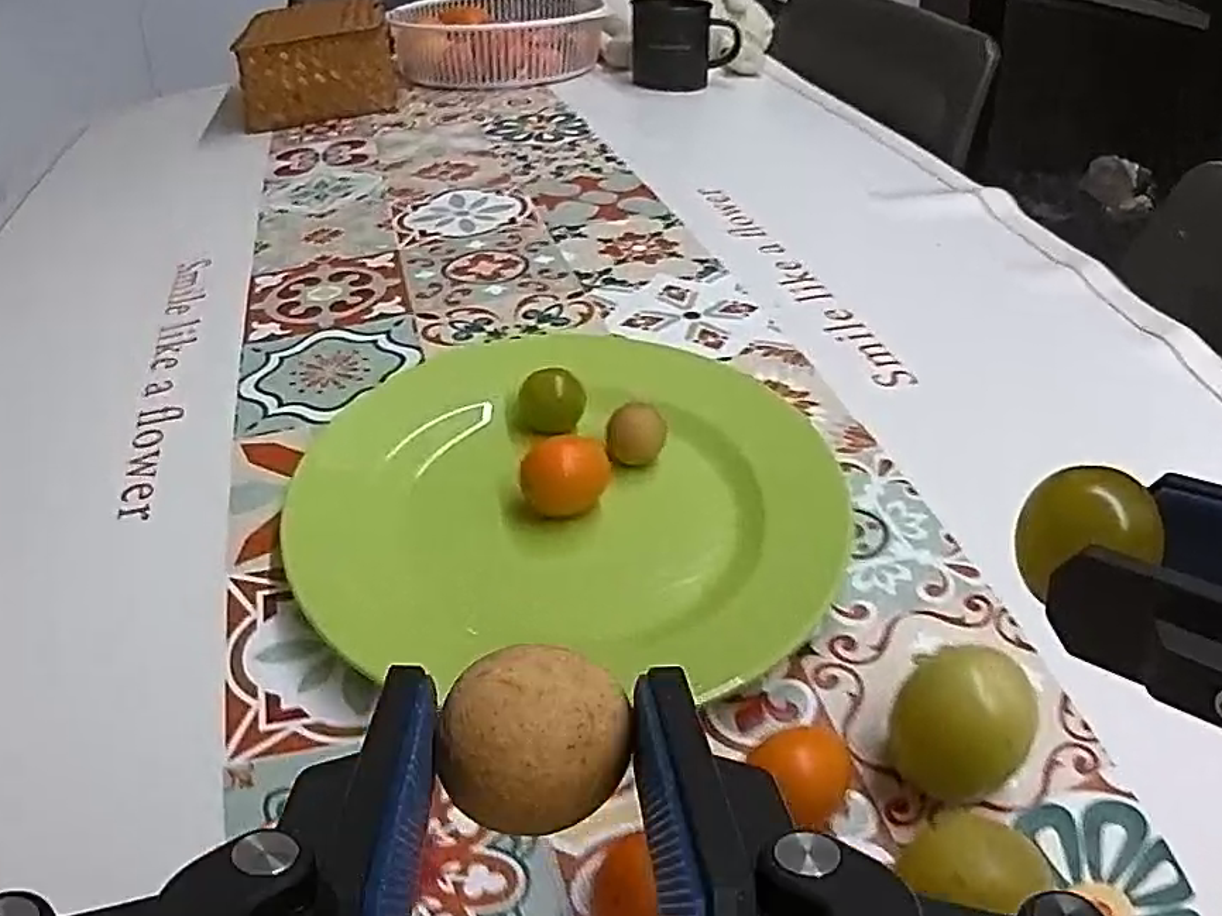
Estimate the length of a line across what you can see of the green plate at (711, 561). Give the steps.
Actual size ≈ 21.6 cm
Edges: (285, 503), (850, 525)
Size in pixels = √((850 − 285)² + (525 − 503)²) = 565 px
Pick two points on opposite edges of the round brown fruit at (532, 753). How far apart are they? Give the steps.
Actual size ≈ 2.5 cm
Edges: (522, 833), (547, 647)
Size in pixels = √((547 − 522)² + (833 − 647)²) = 188 px
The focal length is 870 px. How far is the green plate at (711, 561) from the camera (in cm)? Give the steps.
Depth = focal length × actual size ÷ size in pixels = 870 × 21.6 ÷ 565 = 33.3 cm
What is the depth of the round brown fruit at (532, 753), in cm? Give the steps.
Depth = focal length × actual size ÷ size in pixels = 870 × 2.5 ÷ 188 = 11.6 cm
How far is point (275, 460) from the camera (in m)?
0.385
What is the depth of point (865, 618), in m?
0.299
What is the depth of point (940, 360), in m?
0.431
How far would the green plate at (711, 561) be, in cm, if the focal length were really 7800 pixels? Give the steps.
Depth = focal length × actual size ÷ size in pixels = 7800 × 21.6 ÷ 565 = 298.2 cm
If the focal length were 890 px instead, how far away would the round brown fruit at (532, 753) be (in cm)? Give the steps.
Depth = focal length × actual size ÷ size in pixels = 890 × 2.5 ÷ 188 = 11.8 cm
